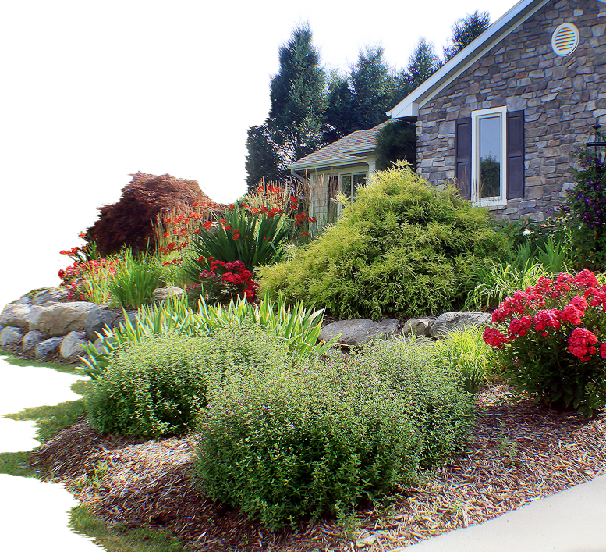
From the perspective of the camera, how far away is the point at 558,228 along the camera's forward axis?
318 inches

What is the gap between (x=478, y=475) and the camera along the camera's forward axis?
10.5 feet

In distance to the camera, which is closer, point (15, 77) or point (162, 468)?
point (162, 468)

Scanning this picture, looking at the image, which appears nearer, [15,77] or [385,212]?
[385,212]

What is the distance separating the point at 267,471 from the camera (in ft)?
8.97

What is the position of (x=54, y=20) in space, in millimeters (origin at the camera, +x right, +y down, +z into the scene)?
(-6642, -6834, 14427)

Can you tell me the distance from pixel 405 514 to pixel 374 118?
23.4 meters

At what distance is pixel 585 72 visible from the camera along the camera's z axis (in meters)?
9.72

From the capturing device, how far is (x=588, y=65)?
382 inches

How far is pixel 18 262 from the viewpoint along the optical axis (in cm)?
1539

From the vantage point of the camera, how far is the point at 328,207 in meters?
9.76

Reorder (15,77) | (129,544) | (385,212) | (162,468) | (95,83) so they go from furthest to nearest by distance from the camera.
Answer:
(95,83) > (15,77) > (385,212) > (162,468) > (129,544)

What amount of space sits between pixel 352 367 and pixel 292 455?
89 centimetres

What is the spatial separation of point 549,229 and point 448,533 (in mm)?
6791

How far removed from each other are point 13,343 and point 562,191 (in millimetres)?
9885

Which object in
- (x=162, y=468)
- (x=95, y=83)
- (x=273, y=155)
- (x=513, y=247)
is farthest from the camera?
(x=273, y=155)

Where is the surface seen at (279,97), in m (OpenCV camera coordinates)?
(-1.01, -7.70, 23.26)

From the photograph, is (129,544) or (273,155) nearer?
(129,544)

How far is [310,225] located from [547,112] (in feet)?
16.6

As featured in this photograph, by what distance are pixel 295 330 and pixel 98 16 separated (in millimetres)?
15880

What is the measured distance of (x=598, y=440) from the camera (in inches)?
145

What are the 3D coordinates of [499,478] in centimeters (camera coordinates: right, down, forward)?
(116, 119, 316)

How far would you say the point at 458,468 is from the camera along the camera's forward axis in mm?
3270
